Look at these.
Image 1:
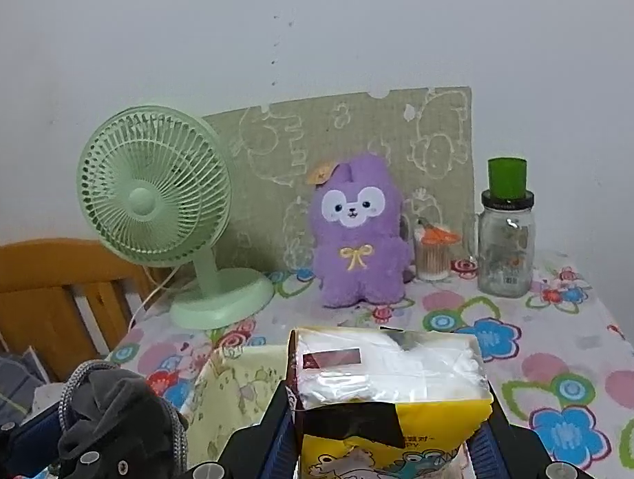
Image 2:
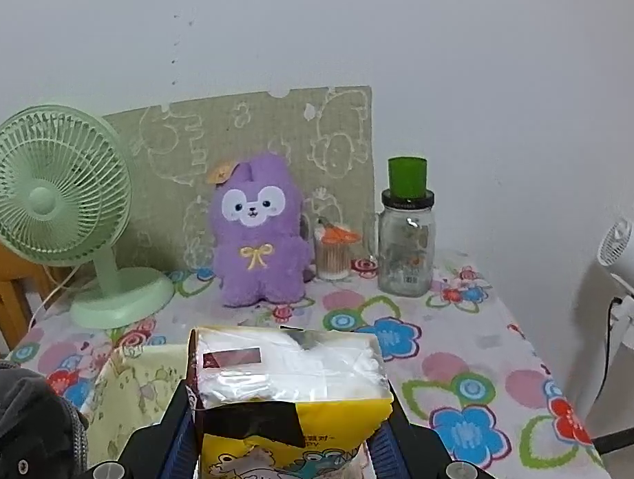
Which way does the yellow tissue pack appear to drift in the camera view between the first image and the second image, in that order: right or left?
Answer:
left
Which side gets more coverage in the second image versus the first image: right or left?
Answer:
right
